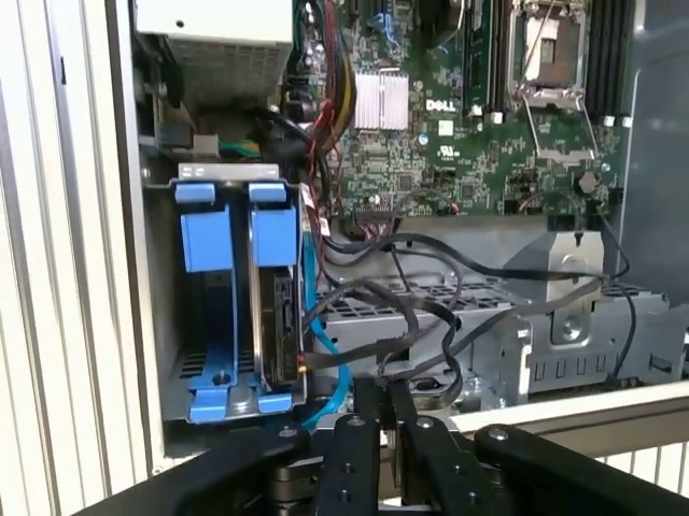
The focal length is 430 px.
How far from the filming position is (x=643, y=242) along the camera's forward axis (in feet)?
1.327

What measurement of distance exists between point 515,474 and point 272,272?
0.142 metres

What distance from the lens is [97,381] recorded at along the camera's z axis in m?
0.330

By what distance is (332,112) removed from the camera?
10.80 inches

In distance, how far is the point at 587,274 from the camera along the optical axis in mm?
300

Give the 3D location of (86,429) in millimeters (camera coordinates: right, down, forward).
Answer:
(-203, 131, 332)

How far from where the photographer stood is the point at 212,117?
1.023 feet

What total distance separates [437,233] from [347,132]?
12.3 cm

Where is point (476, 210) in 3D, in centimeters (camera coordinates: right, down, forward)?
(11.8, -4.8, 38.1)

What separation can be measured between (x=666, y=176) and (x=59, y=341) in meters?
0.531

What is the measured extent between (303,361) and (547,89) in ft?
1.066

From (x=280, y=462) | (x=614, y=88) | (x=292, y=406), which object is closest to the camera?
(x=280, y=462)

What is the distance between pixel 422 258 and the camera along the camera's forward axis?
38.6 cm

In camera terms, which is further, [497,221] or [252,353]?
[497,221]

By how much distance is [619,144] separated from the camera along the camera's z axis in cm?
41.1

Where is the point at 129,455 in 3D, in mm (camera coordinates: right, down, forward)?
(-174, 156, 342)

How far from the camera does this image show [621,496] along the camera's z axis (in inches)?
3.14

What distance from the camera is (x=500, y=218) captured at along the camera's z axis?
401 millimetres

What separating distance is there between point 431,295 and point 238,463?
0.268 metres

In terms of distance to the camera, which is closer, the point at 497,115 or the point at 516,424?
the point at 516,424

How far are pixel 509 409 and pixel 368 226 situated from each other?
0.176m

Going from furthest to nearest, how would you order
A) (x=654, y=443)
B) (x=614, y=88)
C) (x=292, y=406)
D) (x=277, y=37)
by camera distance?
(x=614, y=88) → (x=654, y=443) → (x=292, y=406) → (x=277, y=37)
